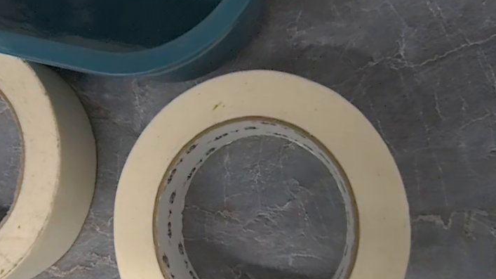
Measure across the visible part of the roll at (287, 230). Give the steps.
Actual size ≈ 11.4 cm
Endpoints: (114, 230), (410, 230)
Apparent size = 410 - 114 = 296 px
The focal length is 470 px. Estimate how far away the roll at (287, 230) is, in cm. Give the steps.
Depth = focal length × actual size / apparent size = 470 × 11.4 / 296 = 18.1 cm
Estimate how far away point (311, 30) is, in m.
0.22
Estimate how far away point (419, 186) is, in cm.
20.4
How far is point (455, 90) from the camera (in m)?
0.20
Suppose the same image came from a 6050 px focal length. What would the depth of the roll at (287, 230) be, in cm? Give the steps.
Depth = focal length × actual size / apparent size = 6050 × 11.4 / 296 = 233.0 cm
